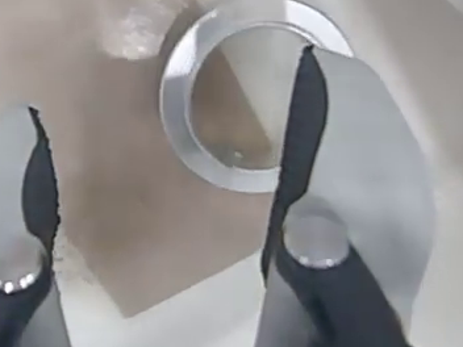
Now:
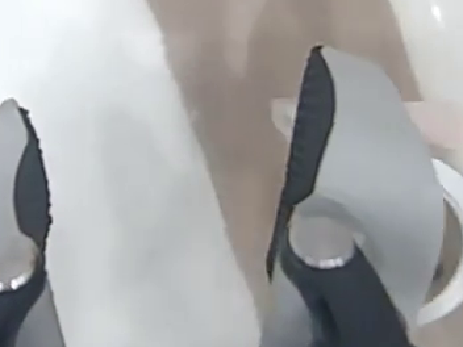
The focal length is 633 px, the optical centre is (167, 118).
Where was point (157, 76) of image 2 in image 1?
out of view
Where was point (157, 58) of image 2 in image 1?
out of view
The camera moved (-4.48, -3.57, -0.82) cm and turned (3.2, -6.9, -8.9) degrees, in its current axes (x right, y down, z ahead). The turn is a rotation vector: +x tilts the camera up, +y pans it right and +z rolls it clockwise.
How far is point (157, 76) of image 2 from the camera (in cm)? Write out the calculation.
In image 1: out of view, so can't triangulate
Depth by eye ≈ 16.6 cm
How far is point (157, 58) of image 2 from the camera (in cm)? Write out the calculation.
In image 1: out of view, so can't triangulate
Depth by eye ≈ 16.5 cm
